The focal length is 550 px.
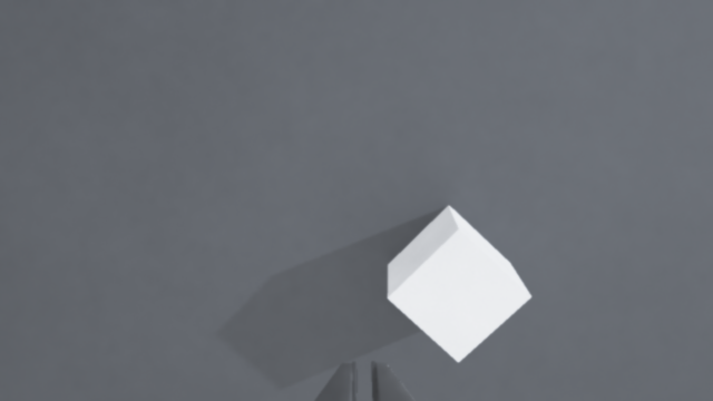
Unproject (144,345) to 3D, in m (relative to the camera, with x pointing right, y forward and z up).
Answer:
(-0.095, 0.245, -0.065)

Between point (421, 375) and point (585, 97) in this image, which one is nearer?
point (585, 97)

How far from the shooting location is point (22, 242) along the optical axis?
0.779ft

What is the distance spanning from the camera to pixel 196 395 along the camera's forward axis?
0.817 ft

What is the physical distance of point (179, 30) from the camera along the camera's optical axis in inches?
8.41

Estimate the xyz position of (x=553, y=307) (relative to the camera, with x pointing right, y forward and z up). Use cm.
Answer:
(8.2, 22.9, -4.5)

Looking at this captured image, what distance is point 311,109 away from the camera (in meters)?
0.217

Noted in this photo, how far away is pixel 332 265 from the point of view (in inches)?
9.10

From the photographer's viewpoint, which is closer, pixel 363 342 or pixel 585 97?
pixel 585 97

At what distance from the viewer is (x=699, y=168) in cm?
21.3

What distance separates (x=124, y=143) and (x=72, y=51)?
0.040 m

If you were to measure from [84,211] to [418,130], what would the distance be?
0.144 meters

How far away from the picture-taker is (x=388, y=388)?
132 mm

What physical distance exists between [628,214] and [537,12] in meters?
0.087

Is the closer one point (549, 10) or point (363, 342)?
point (549, 10)

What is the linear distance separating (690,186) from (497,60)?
0.091 meters

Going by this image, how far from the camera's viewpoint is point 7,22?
0.217 m

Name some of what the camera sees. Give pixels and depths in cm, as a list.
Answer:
- block [455,284]: 19.3 cm
